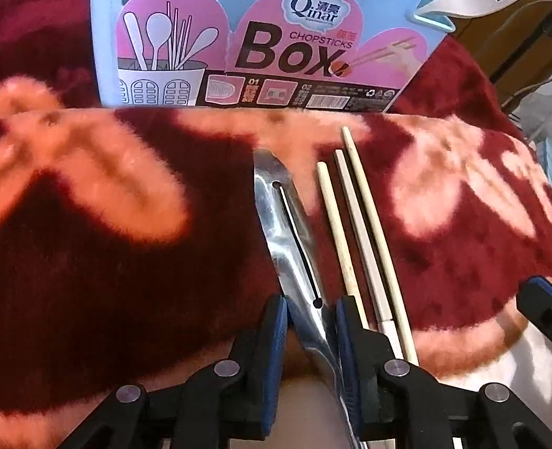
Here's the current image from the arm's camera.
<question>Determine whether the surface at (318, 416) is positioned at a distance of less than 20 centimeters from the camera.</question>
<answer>Yes.</answer>
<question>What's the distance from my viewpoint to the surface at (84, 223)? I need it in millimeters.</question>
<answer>114 millimeters.</answer>
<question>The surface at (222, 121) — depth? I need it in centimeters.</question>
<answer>15.5 centimeters.</answer>
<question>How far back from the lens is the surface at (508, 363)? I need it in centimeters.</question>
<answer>13.7 centimeters.</answer>
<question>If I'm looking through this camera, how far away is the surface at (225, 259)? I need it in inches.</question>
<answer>4.9 inches.</answer>
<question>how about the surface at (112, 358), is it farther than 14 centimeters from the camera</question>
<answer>No.</answer>
